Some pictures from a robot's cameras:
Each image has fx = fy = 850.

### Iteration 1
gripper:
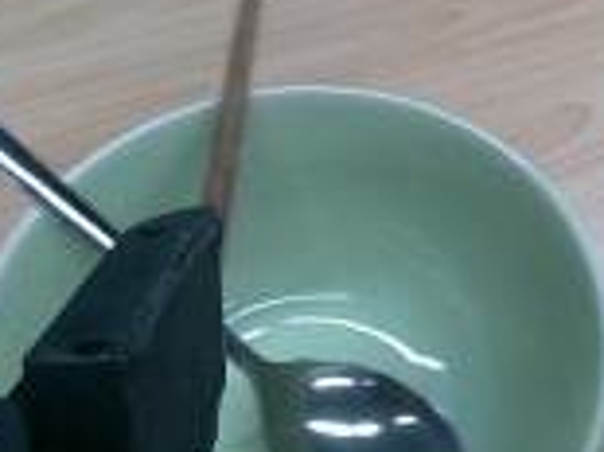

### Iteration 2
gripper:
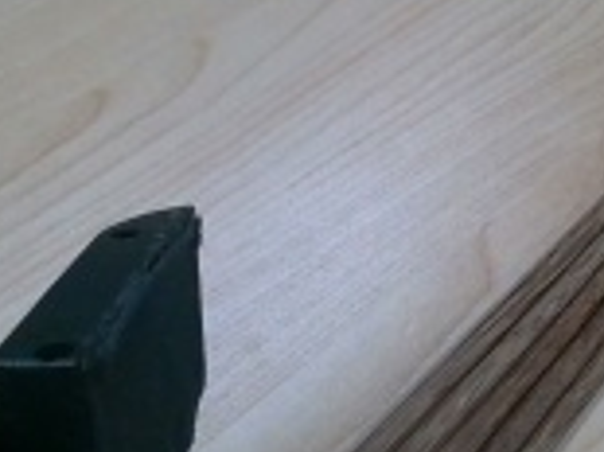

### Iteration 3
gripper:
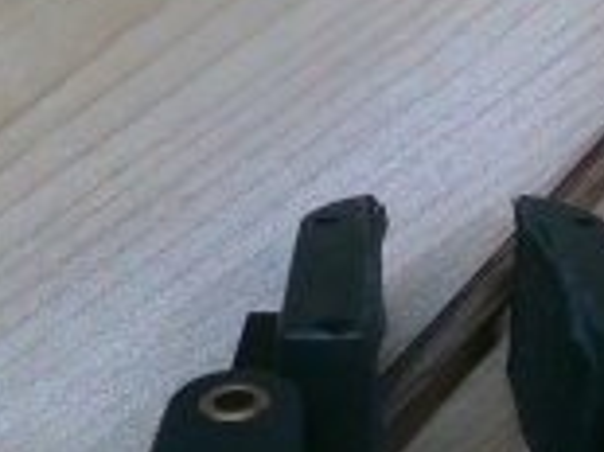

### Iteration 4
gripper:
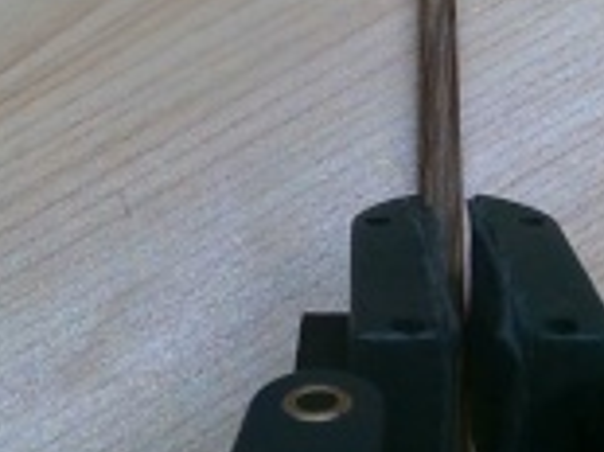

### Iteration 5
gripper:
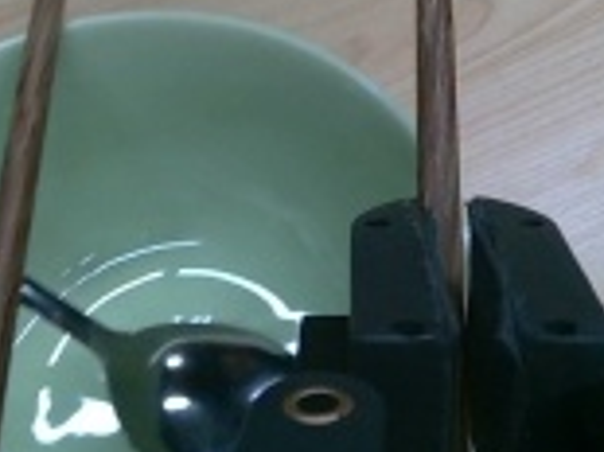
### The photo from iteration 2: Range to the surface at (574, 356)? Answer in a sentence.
From the lens, the surface at (574, 356) is about 7.6 inches away.

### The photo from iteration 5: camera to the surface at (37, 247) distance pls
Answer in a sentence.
The camera sees the surface at (37, 247) at a depth of 7.5 inches.

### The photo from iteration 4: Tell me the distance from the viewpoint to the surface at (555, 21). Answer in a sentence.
The surface at (555, 21) sits 5.2 inches from the camera.

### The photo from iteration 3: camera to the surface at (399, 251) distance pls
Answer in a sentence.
Relative to the camera, the surface at (399, 251) sits at a depth of 4.6 inches.

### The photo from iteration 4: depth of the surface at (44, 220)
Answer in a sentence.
Seen from the camera, the surface at (44, 220) lies at a depth of 4.8 inches.

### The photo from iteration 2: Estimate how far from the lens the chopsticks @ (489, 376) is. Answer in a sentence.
By my estimate, the chopsticks @ (489, 376) are 7.4 inches from the camera.

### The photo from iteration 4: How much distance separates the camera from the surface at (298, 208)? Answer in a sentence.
From the lens, the surface at (298, 208) is about 4.7 inches away.

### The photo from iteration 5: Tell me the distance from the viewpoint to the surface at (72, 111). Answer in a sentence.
The distance from the camera to the surface at (72, 111) is 7.0 inches.

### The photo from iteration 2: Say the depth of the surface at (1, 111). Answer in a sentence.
The camera is separated from the surface at (1, 111) by 8.9 inches.

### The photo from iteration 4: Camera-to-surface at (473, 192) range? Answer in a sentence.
The distance between the camera and the surface at (473, 192) comes out to 4.6 inches.

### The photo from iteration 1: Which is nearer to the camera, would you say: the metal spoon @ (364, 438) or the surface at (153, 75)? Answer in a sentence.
Of the metal spoon @ (364, 438) and the surface at (153, 75), the camera is closer to the metal spoon @ (364, 438).

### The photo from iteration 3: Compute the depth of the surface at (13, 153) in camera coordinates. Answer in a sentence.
The surface at (13, 153) lies at roughly 5.0 inches from the camera.

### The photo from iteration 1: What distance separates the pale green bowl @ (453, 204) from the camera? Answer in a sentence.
The pale green bowl @ (453, 204) sits 7.6 inches from the camera.

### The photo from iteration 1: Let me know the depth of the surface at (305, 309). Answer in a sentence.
By my estimate, the surface at (305, 309) is 8.7 inches from the camera.

